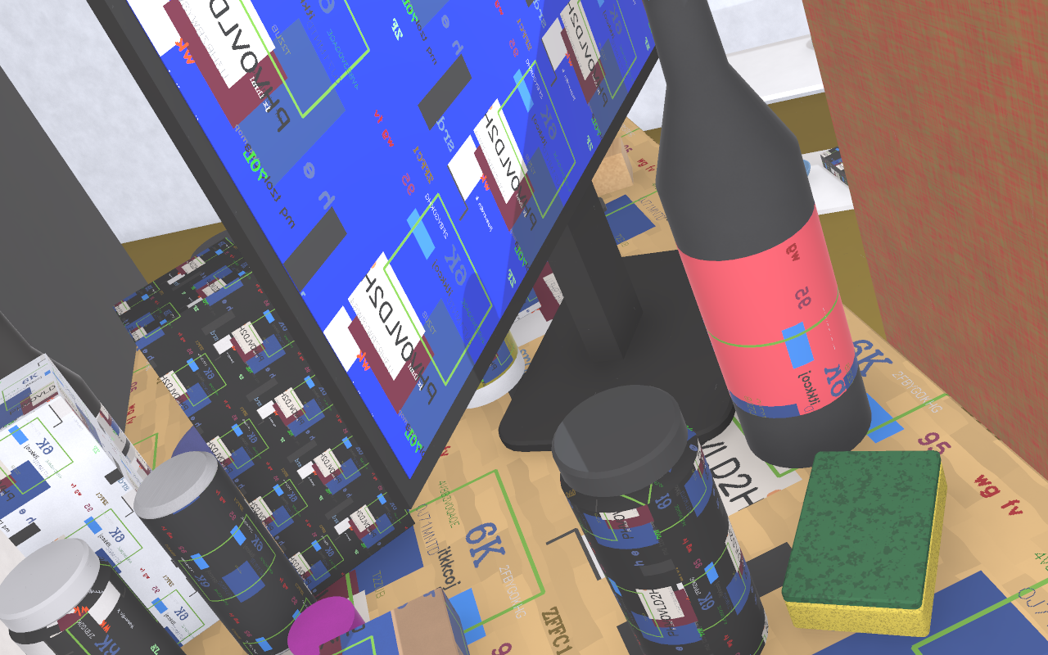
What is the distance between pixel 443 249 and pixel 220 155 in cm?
15.7

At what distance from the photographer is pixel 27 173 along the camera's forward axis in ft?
7.535

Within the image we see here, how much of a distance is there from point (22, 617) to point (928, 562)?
0.473 meters

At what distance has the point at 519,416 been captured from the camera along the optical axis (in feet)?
2.489

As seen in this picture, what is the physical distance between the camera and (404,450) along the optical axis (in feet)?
1.675

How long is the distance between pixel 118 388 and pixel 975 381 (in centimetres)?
166.3

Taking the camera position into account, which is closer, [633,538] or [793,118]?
[633,538]

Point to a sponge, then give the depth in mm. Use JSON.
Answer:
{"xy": [868, 543], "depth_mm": 534}

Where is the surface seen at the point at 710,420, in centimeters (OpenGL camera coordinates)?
(11.7, -5.8, -67.9)

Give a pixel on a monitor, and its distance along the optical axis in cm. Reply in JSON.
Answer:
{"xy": [427, 201], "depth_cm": 54.8}

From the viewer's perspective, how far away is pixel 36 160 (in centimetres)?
239.1

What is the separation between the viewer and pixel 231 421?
0.634m

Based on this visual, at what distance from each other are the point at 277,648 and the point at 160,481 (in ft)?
0.423

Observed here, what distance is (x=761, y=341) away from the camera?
0.581m

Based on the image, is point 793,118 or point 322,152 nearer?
point 322,152

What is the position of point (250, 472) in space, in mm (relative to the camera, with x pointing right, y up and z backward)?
(-165, -87, -650)

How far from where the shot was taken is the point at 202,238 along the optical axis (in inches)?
156.80

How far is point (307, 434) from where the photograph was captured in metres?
0.661

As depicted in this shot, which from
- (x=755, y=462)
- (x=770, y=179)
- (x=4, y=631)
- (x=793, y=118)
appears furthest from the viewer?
(x=793, y=118)
